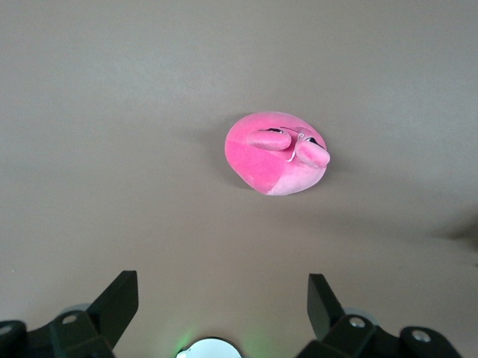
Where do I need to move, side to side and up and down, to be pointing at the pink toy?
Right: 5.8cm, up: 8.7cm
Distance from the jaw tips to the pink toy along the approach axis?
Roughly 26.4cm
